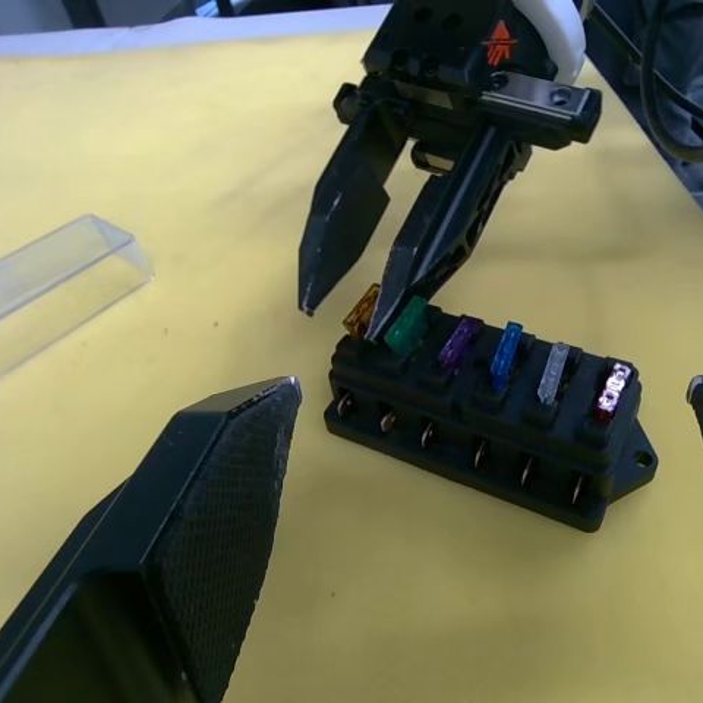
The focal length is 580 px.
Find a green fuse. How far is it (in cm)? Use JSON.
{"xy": [409, 328], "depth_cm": 16.6}
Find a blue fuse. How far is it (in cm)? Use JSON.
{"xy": [501, 369], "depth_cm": 15.8}
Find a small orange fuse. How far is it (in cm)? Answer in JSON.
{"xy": [358, 321], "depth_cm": 17.8}
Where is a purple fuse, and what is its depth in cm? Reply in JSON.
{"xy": [467, 328], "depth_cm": 17.1}
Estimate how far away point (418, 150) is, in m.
0.20
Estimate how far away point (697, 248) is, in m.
0.25
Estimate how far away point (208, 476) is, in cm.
6.8
